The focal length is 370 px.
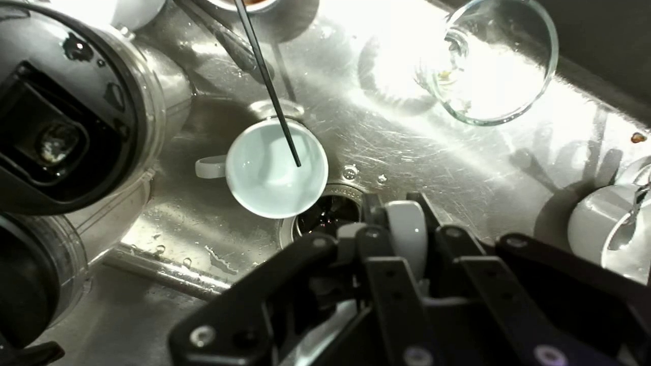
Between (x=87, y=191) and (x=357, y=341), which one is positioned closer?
(x=357, y=341)

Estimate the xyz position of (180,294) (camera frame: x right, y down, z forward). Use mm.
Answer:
(-160, 120, 406)

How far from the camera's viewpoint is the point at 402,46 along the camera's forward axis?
0.358 metres

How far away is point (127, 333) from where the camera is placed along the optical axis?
0.411 metres

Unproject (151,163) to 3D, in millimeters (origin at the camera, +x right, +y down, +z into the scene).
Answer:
(-102, -12, 217)

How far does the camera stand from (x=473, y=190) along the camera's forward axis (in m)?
0.412

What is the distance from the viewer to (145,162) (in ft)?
0.654

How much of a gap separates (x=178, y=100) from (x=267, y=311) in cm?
22.4

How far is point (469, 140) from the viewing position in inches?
15.51

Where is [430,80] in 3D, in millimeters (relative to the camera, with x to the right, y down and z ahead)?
(102, -103, 369)

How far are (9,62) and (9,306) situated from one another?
0.411 feet

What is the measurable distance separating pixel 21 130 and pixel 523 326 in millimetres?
206

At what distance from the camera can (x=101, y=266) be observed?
0.394m

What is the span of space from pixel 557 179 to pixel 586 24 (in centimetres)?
16.2

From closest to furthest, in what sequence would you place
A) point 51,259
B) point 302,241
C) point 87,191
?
point 302,241 → point 87,191 → point 51,259

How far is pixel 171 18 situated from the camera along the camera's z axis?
1.119 feet

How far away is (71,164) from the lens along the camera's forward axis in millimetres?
175

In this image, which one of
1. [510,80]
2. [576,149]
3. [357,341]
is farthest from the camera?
[576,149]

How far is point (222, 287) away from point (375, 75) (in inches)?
11.07

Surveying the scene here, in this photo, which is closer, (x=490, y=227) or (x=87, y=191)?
(x=87, y=191)

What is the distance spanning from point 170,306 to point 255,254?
10.5cm

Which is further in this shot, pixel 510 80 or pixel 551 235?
pixel 551 235

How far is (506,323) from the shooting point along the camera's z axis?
78 millimetres
